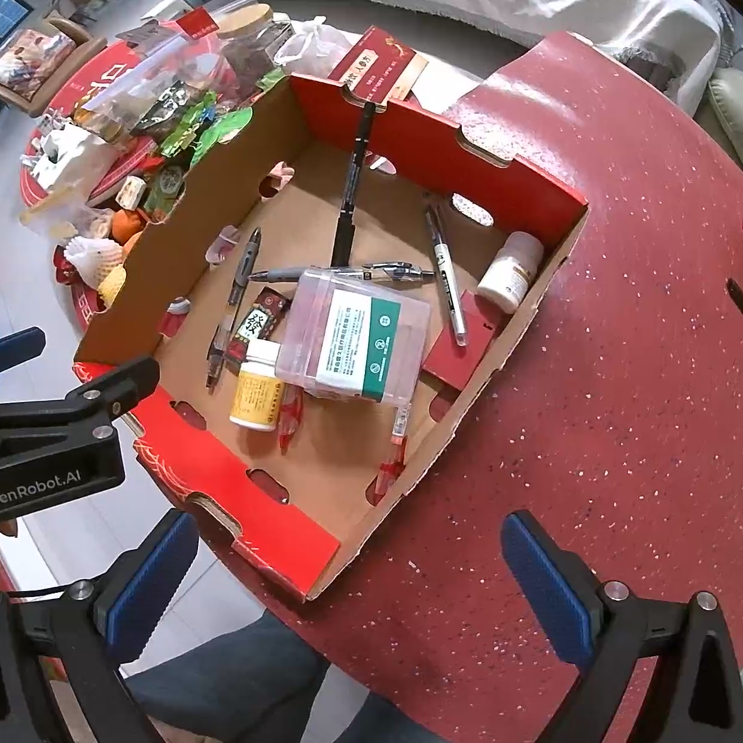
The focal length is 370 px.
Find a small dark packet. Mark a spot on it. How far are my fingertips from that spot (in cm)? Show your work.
Where the fingertips would meet: at (353, 509), depth: about 12.9 cm
Small dark packet: at (263, 316), depth: about 27.8 cm
Forward = object depth - fingertip depth = 27.8 - 12.9 = 14.9 cm
Right of the fingertips: about -6.9 cm
Down from the fingertips: about -10.7 cm
Total distance = sqrt(forward^2 + right^2 + down^2) = sqrt(14.9^2 + (-6.9)^2 + (-10.7)^2) = 19.6 cm
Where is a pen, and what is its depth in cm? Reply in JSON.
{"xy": [442, 256], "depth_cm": 25.0}
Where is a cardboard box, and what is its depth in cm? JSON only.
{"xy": [303, 535], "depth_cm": 25.5}
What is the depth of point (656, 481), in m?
0.23
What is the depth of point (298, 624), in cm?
29.0
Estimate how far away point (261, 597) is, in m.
0.30
